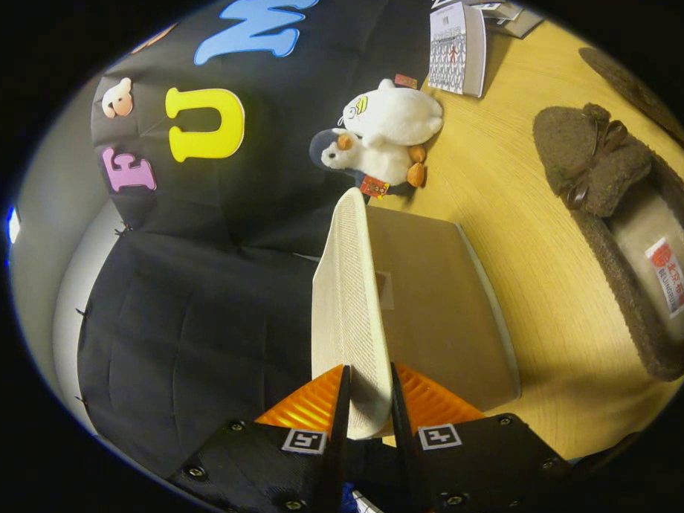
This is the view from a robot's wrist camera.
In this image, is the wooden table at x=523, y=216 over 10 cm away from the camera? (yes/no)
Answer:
Yes
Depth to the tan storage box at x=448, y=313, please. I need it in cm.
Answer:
It's 19.5 cm away.
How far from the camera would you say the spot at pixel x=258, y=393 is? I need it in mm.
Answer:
653 mm or so.
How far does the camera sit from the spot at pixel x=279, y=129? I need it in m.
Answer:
0.590 m, roughly.
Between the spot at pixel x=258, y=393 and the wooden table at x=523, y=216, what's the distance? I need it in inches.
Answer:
Close to 34.1 in.
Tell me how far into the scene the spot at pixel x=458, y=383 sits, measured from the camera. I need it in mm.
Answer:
Close to 150 mm.
